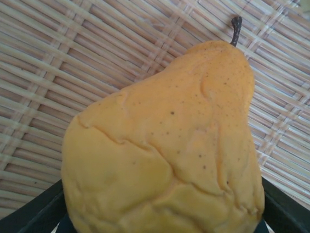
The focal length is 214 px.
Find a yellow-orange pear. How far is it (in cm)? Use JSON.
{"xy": [166, 151], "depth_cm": 5.6}
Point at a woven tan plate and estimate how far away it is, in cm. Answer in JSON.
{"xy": [68, 52], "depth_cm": 8.8}
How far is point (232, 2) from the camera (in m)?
0.098
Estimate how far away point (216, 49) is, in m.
0.084
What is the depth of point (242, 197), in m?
0.062
